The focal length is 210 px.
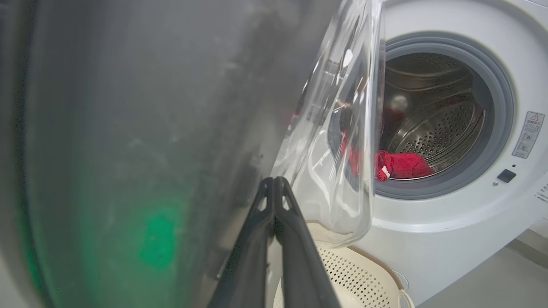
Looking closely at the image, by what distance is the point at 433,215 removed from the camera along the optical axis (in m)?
0.442

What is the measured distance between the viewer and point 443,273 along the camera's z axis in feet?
1.506

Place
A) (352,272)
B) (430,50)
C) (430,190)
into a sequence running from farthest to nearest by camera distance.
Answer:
(352,272) → (430,190) → (430,50)

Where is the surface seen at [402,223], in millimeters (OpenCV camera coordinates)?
(304, 172, 477)

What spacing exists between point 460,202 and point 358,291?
0.346 metres

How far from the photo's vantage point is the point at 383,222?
0.495m

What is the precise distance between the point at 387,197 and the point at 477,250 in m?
0.202

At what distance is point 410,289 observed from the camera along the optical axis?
1.685 feet

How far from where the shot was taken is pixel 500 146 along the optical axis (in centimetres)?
35.1

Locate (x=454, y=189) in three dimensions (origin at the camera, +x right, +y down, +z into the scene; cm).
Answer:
(37.1, 8.1, 40.9)

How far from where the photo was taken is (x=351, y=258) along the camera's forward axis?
545 mm

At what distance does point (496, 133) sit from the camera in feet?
1.139

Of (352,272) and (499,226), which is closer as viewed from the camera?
(499,226)

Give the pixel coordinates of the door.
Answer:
(128, 149)

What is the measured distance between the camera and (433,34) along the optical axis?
0.341 meters

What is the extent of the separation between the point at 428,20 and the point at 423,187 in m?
0.324

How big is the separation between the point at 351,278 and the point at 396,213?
0.229m

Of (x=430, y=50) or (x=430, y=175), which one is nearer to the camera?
(x=430, y=50)
